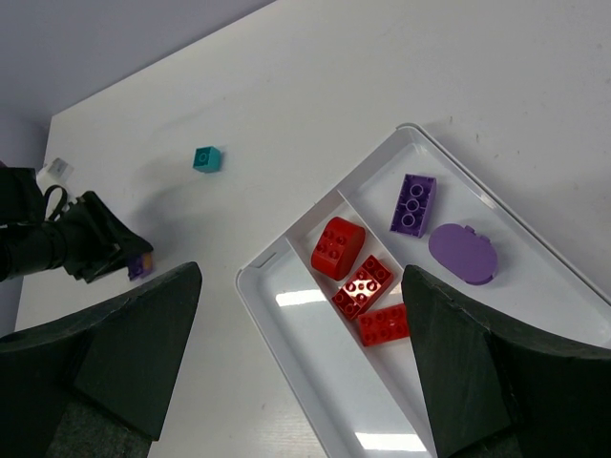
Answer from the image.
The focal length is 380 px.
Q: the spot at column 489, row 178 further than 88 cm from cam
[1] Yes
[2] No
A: 2
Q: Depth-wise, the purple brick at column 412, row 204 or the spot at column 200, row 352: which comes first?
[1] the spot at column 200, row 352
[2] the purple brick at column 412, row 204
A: 2
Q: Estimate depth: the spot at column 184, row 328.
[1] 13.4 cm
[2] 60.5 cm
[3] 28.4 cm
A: 1
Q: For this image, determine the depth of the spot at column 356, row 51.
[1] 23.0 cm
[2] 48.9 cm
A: 2
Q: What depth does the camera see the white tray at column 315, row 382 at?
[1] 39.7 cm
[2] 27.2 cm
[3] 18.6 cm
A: 1
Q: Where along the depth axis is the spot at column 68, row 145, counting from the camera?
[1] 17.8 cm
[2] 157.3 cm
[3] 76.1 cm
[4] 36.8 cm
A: 3
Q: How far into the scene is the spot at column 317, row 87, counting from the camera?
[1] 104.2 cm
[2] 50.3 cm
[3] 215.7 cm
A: 2
